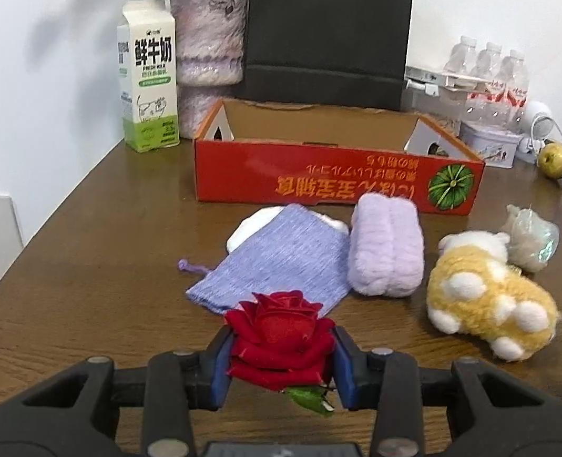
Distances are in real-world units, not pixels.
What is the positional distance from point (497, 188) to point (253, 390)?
501 mm

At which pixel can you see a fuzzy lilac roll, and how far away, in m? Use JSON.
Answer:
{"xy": [387, 252], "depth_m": 0.278}

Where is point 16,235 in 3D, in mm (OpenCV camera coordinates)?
(-650, 12, 805)

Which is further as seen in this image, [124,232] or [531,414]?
[124,232]

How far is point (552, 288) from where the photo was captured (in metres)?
0.314

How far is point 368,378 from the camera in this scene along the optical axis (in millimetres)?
99

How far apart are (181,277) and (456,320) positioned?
0.693 feet

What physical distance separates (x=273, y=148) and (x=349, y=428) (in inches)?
10.98

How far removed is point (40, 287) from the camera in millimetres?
280

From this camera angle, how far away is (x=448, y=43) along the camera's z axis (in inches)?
25.93

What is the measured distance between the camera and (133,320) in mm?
258

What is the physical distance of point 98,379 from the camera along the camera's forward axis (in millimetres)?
82

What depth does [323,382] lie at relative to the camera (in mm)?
123

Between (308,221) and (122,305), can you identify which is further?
(308,221)

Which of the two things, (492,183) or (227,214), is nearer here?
(227,214)

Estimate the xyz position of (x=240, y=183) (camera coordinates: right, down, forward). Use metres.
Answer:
(-0.043, -0.048, 0.412)

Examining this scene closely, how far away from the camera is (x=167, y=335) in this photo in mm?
250

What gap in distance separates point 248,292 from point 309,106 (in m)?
0.399
